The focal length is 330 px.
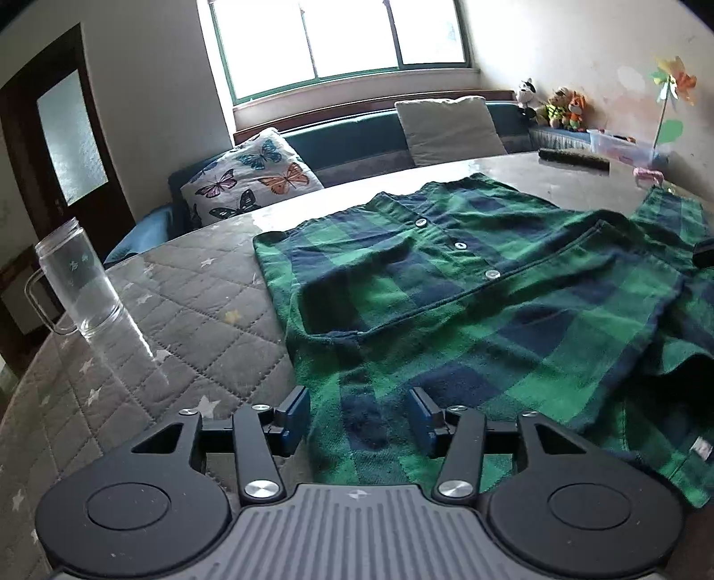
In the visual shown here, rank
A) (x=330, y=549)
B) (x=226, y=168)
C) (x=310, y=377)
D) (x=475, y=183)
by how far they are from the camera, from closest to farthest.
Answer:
1. (x=330, y=549)
2. (x=310, y=377)
3. (x=475, y=183)
4. (x=226, y=168)

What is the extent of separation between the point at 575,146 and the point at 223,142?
6.844ft

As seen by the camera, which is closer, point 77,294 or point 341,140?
point 77,294

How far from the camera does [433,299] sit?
25.4cm

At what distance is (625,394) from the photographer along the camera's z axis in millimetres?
135

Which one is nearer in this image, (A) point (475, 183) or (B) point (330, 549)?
(B) point (330, 549)

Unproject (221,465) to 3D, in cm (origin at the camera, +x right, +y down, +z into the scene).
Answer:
(-7.8, 8.7, 16.2)

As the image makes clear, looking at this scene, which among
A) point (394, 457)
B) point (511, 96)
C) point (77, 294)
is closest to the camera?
point (394, 457)

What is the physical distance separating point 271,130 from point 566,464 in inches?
73.78

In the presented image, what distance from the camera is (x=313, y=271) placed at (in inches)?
12.41

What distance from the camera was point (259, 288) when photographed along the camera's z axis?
32.2cm

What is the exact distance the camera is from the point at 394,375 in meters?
0.19

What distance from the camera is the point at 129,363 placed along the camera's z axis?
26.3 cm

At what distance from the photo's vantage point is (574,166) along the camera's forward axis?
0.52 meters

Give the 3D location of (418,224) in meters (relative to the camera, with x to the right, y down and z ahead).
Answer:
(0.068, -0.101, 0.370)

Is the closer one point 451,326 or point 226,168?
point 451,326

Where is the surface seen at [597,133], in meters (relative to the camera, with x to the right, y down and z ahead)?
(1.222, -0.919, 1.182)

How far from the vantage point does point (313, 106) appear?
218.6 centimetres

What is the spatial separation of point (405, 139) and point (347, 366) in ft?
6.37

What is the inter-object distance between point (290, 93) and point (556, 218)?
2.48m

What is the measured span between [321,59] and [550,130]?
182.1 centimetres

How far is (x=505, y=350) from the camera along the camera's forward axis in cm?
18.8

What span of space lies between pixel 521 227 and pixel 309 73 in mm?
2634
